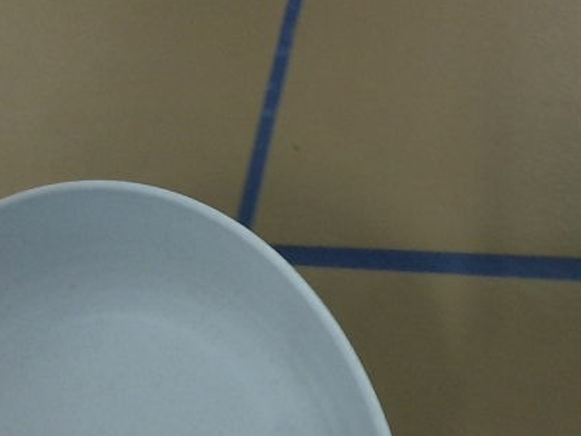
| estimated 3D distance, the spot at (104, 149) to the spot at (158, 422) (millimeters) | 213 |
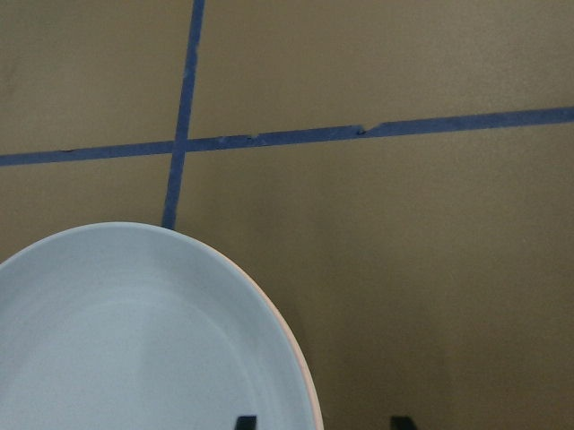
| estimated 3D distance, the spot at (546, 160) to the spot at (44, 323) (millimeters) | 303 |
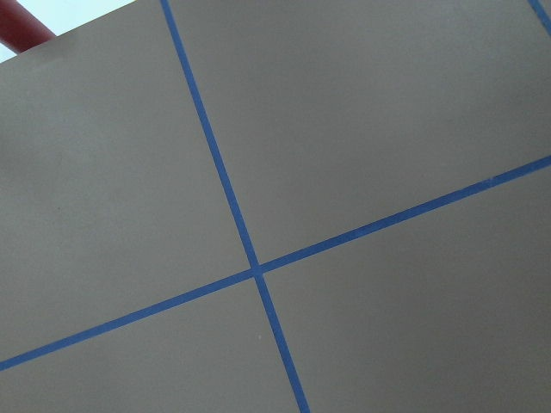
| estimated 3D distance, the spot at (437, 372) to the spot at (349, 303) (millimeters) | 108 |
